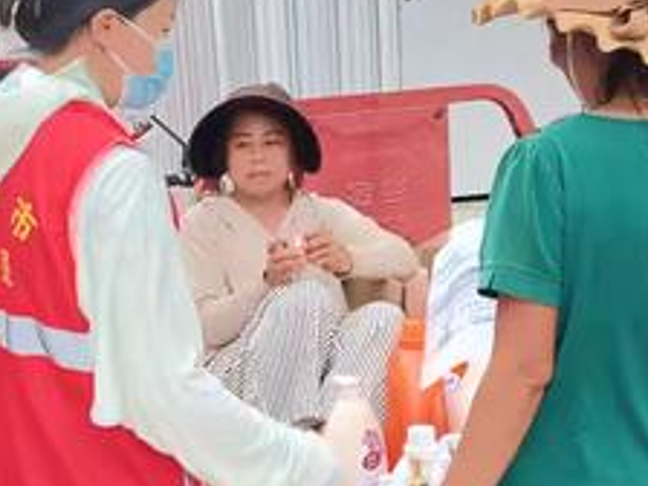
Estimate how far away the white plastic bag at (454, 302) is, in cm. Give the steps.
Opposite edges: (463, 220), (454, 380)
True size ~ 36.2 cm
Size in the image = sqrt((463 - 454)**2 + (380 - 220)**2) = 160 px
Focal length ~ 1380 px
Distance from the camera = focal length * true size / size in the image = 1380 * 36.2 / 160 = 312.2 cm
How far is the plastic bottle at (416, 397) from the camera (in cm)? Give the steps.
Opposite edges: (406, 317), (393, 464)
True size ~ 33.9 cm
Size in the image = sqrt((406 - 393)**2 + (464 - 317)**2) = 148 px
Distance from the camera = focal length * true size / size in the image = 1380 * 33.9 / 148 = 316.1 cm
